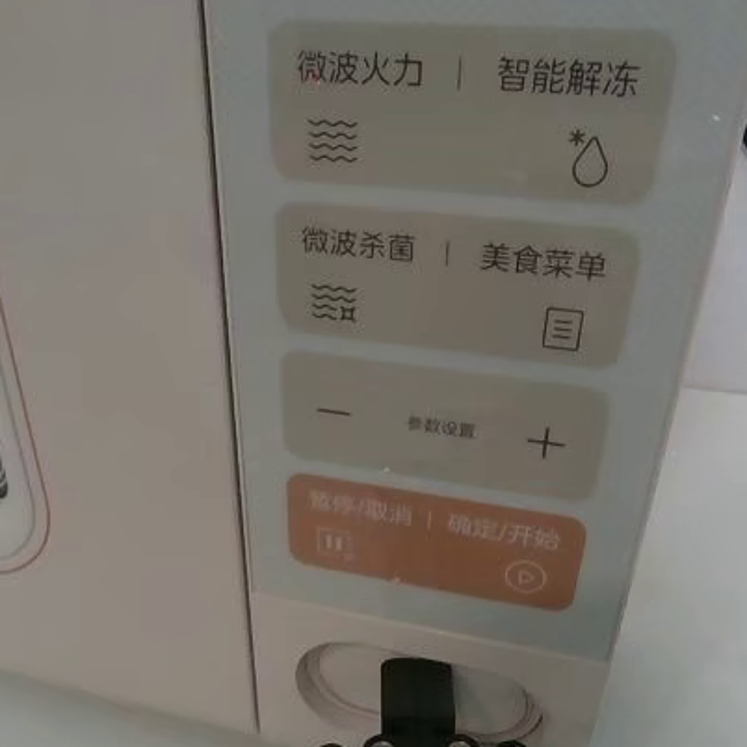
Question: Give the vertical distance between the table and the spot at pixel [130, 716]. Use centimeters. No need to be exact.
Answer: 0 cm

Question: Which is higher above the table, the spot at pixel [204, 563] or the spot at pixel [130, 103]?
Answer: the spot at pixel [130, 103]

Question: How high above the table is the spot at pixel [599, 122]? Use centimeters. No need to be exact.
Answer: 17 cm

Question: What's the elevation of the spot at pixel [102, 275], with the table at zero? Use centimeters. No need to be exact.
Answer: 14 cm

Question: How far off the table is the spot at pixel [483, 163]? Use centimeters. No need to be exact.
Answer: 16 cm

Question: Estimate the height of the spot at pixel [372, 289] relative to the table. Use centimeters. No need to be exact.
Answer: 14 cm

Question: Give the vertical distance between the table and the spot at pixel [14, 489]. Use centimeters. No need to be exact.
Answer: 8 cm

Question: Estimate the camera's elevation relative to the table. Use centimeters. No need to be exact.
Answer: 18 cm

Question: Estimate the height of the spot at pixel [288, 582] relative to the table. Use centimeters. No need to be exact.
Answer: 7 cm

